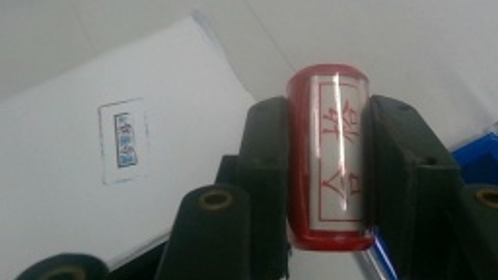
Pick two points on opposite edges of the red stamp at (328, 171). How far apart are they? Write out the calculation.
Actual size ≈ 4.5 cm
Opposite edges: (326, 64), (331, 249)
Size in pixels = √((331 - 326)² + (249 - 64)²) = 185 px
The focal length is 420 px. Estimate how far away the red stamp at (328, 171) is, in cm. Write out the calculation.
Distance from the camera = focal length · actual size / size in pixels = 420 · 4.5 / 185 = 10.2 cm
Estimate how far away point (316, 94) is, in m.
0.103
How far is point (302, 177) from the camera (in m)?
0.096
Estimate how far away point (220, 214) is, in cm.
6.8
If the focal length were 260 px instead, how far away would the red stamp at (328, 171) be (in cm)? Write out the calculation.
Distance from the camera = focal length · actual size / size in pixels = 260 · 4.5 / 185 = 6.3 cm
